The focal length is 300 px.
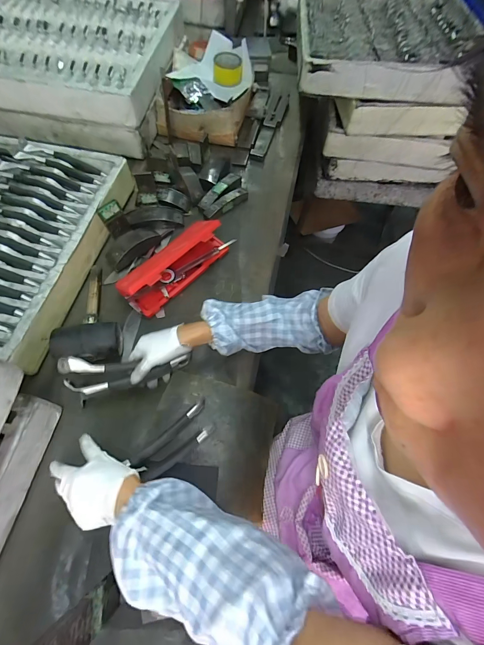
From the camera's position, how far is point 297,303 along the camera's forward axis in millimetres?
506

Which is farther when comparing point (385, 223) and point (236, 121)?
point (385, 223)

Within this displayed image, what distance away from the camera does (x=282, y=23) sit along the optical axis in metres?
1.402

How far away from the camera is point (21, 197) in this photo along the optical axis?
2.134ft

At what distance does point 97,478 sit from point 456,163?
1362 millimetres

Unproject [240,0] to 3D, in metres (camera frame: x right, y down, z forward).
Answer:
(-0.007, -1.255, 1.122)

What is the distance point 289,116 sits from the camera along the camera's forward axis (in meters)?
1.041

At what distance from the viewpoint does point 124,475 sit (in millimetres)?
413

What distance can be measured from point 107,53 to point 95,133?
0.701 feet

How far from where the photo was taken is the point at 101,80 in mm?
742

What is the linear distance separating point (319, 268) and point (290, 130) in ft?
3.171

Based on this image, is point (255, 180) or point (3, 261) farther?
point (255, 180)

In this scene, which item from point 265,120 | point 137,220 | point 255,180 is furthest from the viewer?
point 265,120

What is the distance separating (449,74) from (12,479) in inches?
54.86

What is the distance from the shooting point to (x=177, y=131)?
2.925 ft

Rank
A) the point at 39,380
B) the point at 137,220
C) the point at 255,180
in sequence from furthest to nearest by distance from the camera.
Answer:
the point at 255,180 > the point at 137,220 > the point at 39,380

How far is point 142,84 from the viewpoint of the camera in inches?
31.00

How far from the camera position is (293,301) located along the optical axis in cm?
51.3

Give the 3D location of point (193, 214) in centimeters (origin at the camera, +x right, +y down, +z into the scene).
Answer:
(-12.7, -28.4, 77.3)

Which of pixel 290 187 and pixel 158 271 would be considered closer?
pixel 158 271

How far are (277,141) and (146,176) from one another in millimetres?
504

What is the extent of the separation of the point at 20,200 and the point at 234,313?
558 millimetres

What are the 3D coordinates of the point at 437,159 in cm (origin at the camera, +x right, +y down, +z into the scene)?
(67.6, -56.6, 103.0)
